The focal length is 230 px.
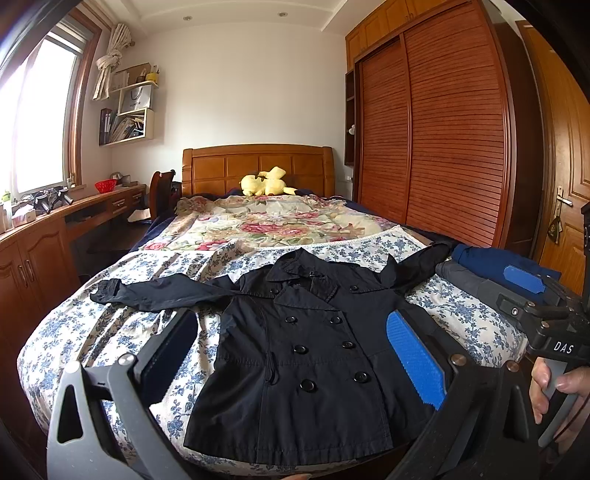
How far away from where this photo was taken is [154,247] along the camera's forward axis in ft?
3.06

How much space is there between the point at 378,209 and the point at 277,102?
142.2 centimetres

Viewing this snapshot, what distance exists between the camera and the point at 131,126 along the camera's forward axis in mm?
1503

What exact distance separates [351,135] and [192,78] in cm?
175.3

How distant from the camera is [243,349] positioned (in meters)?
0.39

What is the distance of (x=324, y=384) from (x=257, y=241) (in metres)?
0.81

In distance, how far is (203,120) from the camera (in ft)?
6.02

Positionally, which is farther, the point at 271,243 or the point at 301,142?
the point at 301,142

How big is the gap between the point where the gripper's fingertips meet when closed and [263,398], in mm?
245

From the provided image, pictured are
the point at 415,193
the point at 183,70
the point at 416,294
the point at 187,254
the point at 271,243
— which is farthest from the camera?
the point at 183,70

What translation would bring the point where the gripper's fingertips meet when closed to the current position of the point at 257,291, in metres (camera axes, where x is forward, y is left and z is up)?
(0.472, 0.096, -0.089)

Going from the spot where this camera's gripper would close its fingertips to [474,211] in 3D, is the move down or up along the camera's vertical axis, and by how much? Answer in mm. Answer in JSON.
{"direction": "up", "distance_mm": 190}

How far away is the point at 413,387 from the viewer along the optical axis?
28.5cm

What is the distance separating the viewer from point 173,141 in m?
1.84

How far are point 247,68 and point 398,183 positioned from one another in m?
1.82

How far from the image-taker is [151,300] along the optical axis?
1.682 ft

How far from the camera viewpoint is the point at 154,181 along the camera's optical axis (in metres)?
1.21

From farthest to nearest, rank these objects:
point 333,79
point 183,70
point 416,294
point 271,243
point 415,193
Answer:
1. point 333,79
2. point 183,70
3. point 415,193
4. point 271,243
5. point 416,294

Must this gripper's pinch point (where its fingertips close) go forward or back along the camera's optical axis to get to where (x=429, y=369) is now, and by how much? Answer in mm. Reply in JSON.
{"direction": "back", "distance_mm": 64}

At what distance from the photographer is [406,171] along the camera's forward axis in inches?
50.25

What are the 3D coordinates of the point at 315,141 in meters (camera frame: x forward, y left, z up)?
(2.146, -0.221, 1.067)

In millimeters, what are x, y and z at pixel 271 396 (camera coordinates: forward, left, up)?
(284, 32, -224)

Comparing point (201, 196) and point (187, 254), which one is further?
point (201, 196)

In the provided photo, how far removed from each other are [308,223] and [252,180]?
79.2 cm

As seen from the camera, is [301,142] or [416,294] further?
[301,142]

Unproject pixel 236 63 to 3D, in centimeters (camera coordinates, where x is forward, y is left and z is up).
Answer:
(167.8, 57.7, 182.9)

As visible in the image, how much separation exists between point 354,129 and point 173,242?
5.700 feet
